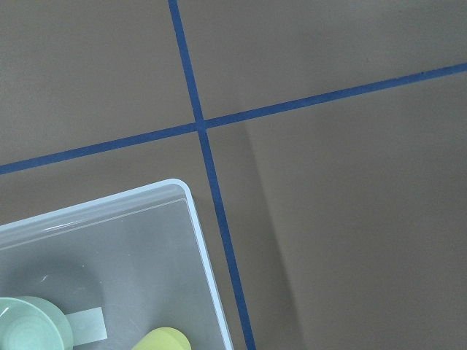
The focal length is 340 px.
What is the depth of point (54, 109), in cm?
38.1
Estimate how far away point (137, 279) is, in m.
0.373
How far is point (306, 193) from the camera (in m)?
0.382
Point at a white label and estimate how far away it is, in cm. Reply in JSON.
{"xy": [87, 324], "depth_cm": 36.9}
